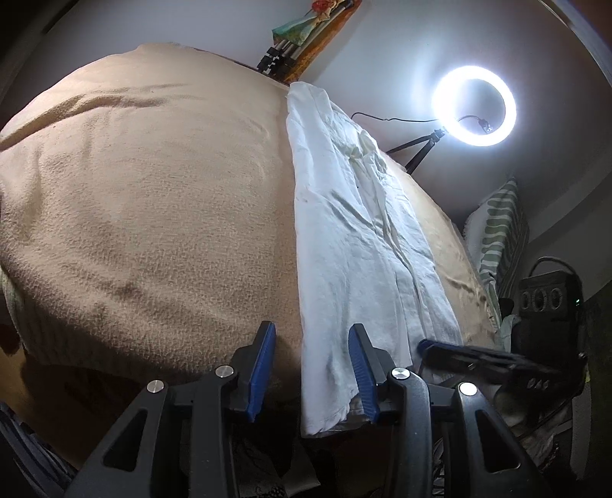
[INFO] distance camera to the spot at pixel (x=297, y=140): 26 centimeters.
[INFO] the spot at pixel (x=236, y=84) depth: 29 centimeters.
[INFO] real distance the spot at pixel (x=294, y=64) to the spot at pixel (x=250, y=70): 12 centimeters.
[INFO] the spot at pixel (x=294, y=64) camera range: 42 centimeters.
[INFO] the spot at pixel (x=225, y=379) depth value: 7 centimeters.
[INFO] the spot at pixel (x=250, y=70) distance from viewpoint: 38 centimeters.
